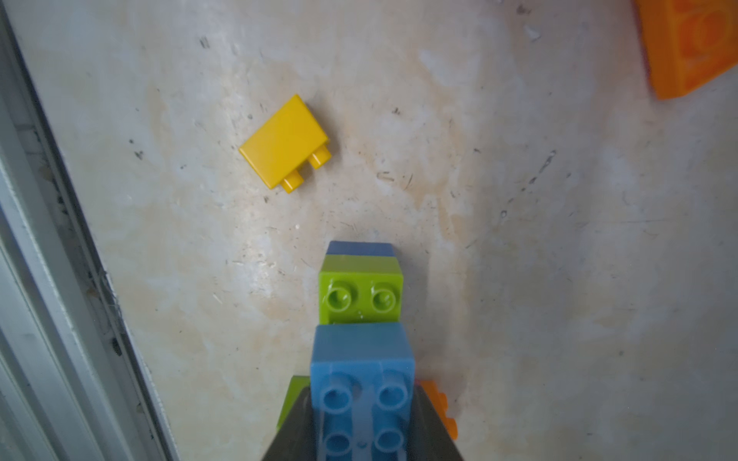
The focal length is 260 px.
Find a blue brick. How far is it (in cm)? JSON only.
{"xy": [362, 363], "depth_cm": 7.8}
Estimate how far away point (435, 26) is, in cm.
10.5
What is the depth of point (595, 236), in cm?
13.1
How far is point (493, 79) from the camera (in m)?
0.111
